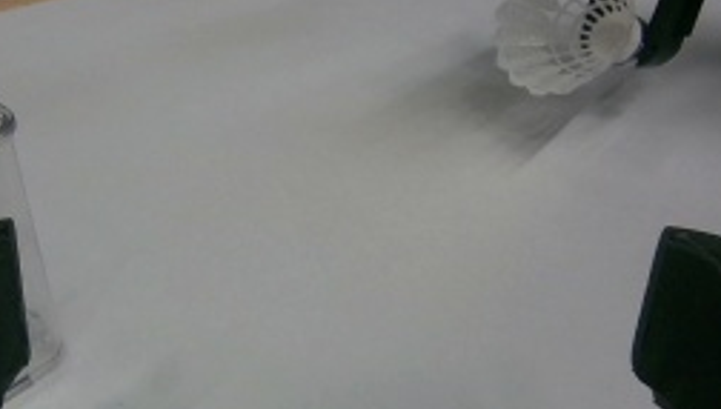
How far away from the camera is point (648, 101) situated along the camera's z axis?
1.228ft

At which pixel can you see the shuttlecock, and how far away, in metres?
(570, 18), 0.300 metres

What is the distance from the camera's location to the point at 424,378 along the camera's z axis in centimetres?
18.9

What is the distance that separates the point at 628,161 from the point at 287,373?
208 mm

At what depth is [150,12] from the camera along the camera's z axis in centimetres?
43.2

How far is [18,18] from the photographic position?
405 millimetres

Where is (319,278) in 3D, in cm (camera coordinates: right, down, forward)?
(-1.5, 2.6, 22.0)

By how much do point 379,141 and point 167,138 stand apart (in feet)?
0.334

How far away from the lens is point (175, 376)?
177mm

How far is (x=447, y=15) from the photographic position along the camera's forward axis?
1.528ft

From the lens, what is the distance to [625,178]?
0.983 feet

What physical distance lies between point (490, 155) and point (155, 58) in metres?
0.203

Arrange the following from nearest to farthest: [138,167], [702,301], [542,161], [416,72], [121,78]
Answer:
[702,301]
[138,167]
[542,161]
[121,78]
[416,72]

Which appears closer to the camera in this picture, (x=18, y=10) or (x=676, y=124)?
(x=676, y=124)

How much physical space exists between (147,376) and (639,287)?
174 millimetres

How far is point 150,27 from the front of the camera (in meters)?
0.407

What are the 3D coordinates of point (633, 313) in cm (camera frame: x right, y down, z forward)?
(9.2, 3.7, 22.6)

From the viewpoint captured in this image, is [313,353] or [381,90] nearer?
[313,353]
